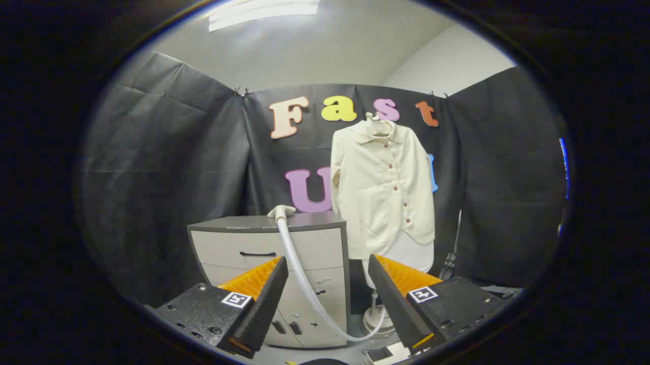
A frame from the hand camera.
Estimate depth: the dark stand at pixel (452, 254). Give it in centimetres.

113.7 cm

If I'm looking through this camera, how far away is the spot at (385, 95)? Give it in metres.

1.004 m

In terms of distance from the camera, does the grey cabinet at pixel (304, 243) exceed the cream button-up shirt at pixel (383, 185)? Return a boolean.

false

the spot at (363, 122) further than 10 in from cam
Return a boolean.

true

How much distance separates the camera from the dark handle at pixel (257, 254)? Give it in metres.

0.395 m

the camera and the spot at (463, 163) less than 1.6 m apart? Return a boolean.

true

